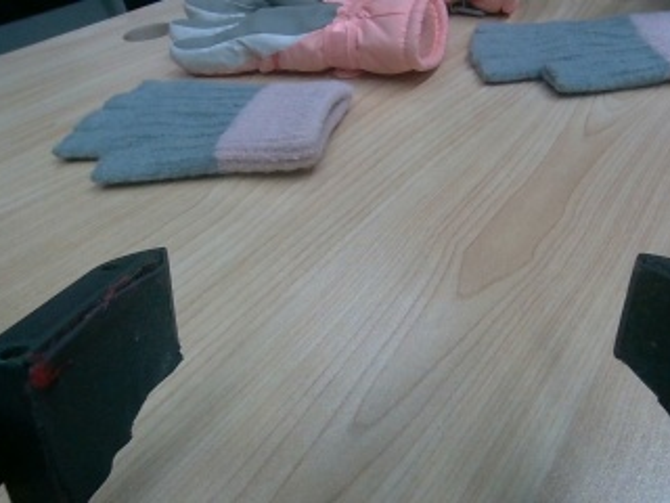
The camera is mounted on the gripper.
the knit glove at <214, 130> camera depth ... 242 millimetres
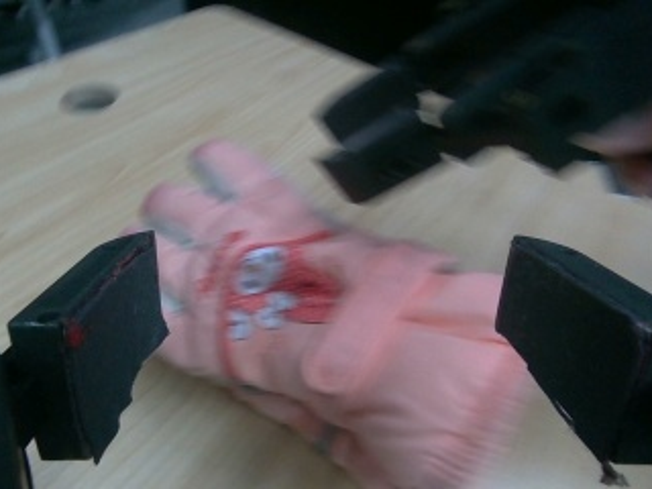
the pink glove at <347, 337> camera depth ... 169 millimetres
